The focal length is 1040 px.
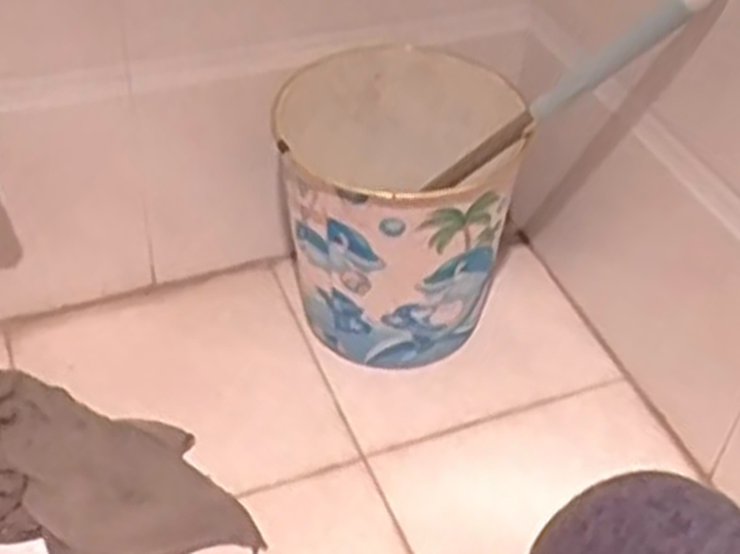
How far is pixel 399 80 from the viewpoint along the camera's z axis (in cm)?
113.1

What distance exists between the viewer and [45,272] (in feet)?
3.799

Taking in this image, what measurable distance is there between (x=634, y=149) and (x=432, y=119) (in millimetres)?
227

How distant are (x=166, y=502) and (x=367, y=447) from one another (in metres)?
0.208

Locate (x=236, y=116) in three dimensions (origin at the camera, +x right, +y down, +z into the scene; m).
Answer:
(-0.142, -0.171, 1.118)

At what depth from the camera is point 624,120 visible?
103.6 cm

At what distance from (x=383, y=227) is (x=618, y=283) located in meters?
0.323

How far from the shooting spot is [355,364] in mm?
1152

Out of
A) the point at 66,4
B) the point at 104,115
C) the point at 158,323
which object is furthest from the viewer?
the point at 158,323

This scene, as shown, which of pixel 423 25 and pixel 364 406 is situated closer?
pixel 364 406

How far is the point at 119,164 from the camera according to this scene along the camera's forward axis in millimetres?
1109

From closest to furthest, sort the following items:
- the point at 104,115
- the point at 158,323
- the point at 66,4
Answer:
1. the point at 66,4
2. the point at 104,115
3. the point at 158,323

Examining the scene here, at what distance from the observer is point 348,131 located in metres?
1.202

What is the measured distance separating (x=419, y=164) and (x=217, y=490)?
1.425 ft

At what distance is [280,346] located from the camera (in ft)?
3.820

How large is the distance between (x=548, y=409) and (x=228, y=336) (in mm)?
362

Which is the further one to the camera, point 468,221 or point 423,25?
point 423,25

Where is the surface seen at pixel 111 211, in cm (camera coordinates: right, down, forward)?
(-28.5, -7.2, 115.2)

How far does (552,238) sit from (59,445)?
621 millimetres

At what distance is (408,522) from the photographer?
0.991 m

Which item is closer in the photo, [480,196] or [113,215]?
[480,196]

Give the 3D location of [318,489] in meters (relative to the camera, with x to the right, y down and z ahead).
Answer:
(-0.051, 0.211, 1.026)

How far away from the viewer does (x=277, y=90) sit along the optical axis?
42.94 inches
